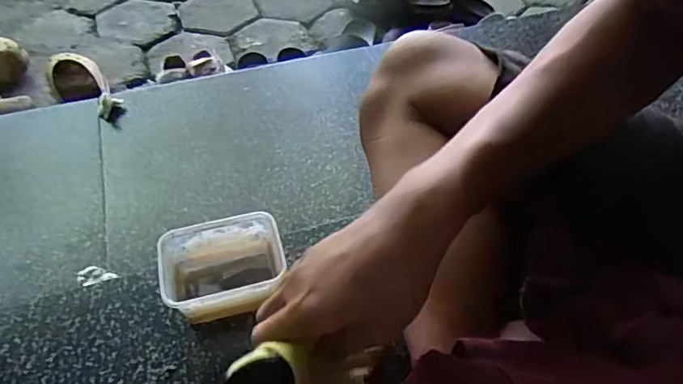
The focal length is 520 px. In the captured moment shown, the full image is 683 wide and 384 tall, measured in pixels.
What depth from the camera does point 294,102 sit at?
3.017ft

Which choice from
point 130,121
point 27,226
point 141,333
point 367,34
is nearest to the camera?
point 141,333

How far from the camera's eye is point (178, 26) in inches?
53.03

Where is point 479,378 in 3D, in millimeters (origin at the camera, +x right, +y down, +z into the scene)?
(79, 106, 299)

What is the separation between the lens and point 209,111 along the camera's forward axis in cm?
89.6

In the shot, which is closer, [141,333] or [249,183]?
[141,333]

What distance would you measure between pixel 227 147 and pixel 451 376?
62.8 cm

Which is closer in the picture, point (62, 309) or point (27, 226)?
point (62, 309)

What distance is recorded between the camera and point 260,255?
1.713ft

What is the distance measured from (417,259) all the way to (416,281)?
13 millimetres

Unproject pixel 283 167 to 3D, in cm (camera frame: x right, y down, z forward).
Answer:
(-9.0, -3.9, 82.0)

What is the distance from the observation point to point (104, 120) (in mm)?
881

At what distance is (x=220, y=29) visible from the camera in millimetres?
1351

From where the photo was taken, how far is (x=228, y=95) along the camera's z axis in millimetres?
923

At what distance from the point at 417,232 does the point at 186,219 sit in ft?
1.70

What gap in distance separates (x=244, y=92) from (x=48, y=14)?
2.526ft

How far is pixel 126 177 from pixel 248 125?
0.21 m

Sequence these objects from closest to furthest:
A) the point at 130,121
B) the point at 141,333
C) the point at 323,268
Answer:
the point at 323,268 → the point at 141,333 → the point at 130,121

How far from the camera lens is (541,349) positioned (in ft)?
1.10

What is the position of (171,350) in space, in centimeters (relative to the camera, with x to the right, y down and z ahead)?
(-15.1, 14.0, 46.5)

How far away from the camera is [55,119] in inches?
34.65

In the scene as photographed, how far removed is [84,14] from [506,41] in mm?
1052

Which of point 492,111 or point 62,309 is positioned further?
point 62,309
